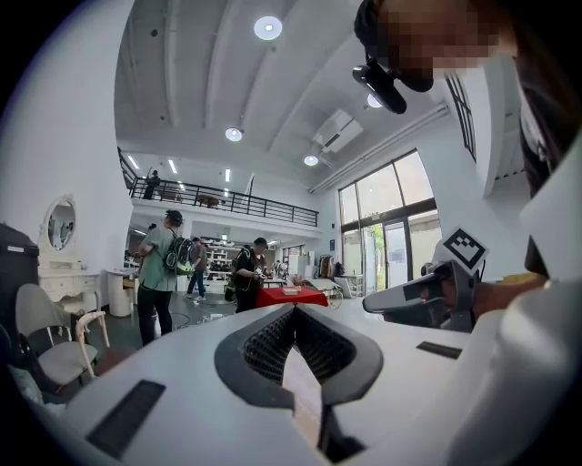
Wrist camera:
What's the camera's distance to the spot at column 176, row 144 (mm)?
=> 3550 millimetres
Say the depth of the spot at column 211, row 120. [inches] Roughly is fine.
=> 131 inches
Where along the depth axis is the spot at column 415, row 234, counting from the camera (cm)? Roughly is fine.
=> 313 centimetres
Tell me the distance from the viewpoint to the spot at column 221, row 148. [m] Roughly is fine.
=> 4.30 metres
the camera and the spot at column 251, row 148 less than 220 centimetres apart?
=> nope
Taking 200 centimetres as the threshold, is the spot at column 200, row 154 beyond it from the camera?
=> yep
